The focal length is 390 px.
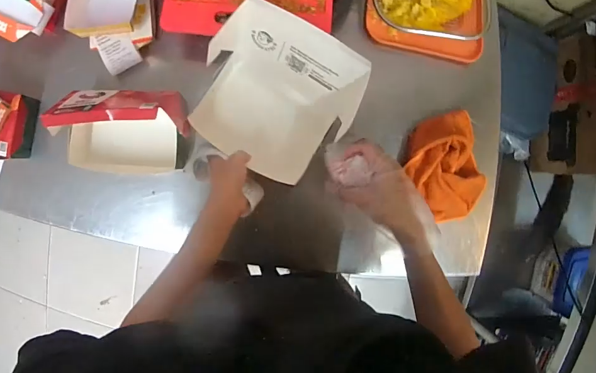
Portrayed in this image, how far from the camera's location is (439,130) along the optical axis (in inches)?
23.21

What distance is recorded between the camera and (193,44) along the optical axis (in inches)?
24.98

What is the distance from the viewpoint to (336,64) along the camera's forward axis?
464 millimetres

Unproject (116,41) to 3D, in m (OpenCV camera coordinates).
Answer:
(-0.276, -0.219, 0.516)

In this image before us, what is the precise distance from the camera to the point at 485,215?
0.63 metres

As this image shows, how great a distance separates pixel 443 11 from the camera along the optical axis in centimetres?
57.2

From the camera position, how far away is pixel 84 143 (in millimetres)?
564

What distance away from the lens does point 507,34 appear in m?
0.98

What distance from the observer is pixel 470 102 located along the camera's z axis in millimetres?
626

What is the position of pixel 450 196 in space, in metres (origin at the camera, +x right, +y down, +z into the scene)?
(0.251, 0.025, 0.601)

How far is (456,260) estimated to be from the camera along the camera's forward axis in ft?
2.12

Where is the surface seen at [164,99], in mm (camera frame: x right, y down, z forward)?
(-184, -119, 502)
